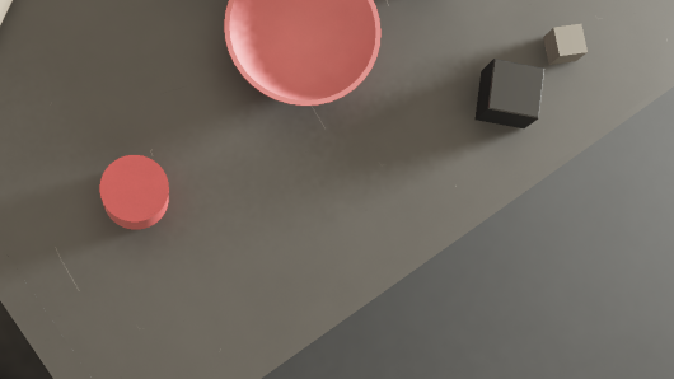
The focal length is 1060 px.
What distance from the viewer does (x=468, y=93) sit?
2.156ft

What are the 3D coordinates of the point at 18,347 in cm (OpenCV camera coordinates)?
(-31.5, 15.6, 103.8)

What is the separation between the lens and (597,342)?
44.67 inches

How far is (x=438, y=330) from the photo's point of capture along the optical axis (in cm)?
110.9

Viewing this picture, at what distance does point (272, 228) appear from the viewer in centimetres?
62.2

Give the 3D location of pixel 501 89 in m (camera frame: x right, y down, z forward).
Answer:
(0.098, -0.059, 0.631)

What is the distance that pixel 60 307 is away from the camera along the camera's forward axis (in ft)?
1.950

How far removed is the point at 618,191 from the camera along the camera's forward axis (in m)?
1.170

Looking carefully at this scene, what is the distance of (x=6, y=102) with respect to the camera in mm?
611

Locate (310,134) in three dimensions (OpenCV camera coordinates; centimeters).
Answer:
(-1.6, -3.3, 63.6)

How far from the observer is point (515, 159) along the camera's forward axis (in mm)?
654

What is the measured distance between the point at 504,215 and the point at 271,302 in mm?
574

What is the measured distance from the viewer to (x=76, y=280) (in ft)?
1.964
